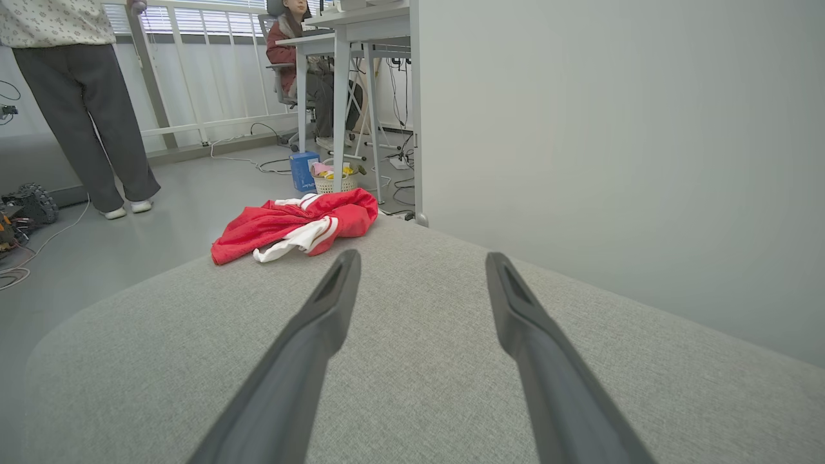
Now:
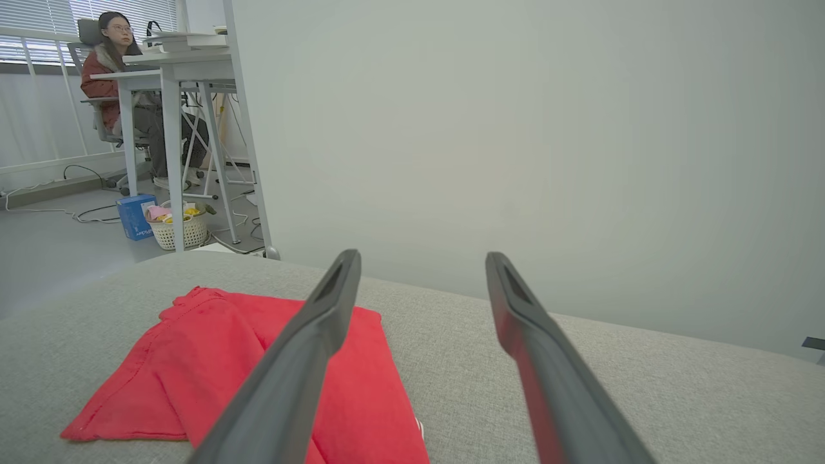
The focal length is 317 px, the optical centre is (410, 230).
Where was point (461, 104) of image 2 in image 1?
[724, 50]
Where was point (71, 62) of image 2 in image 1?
[260, 32]
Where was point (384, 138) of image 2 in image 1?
[585, 99]
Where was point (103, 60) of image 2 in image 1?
[283, 29]
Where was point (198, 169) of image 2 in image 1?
[351, 131]
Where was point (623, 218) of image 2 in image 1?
out of view
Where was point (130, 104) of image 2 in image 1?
[305, 69]
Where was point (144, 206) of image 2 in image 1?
[310, 162]
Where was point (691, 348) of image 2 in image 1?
out of view
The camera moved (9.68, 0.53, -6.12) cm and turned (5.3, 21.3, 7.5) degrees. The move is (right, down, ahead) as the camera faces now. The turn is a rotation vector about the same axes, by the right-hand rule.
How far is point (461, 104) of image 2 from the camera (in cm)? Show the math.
Same point in image 1: (724, 50)
Lens distortion: too large to triangulate
Depth by eye ≈ 53.0 cm
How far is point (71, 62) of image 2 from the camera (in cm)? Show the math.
Same point in image 1: (260, 32)
Lens distortion: too large to triangulate
Depth by eye ≈ 201.2 cm
